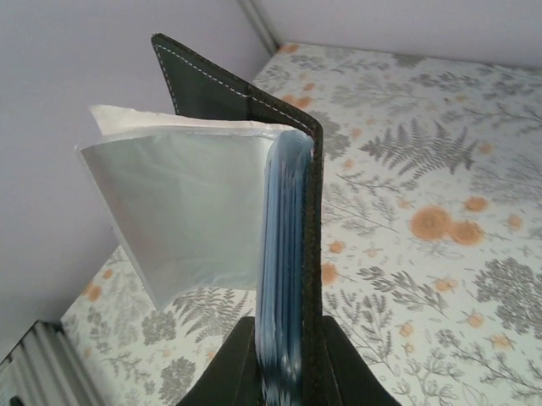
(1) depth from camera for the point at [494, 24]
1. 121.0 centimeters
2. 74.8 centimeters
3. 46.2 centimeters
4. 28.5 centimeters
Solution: 3.
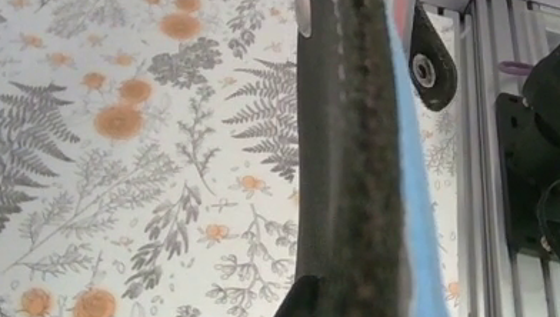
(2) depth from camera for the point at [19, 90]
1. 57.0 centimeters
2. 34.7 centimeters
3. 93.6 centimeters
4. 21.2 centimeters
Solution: 1.
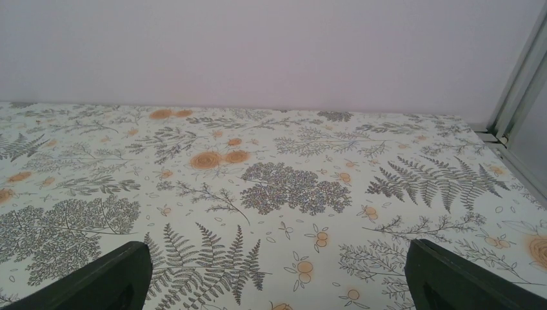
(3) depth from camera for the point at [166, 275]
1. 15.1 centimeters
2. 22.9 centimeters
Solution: 2.
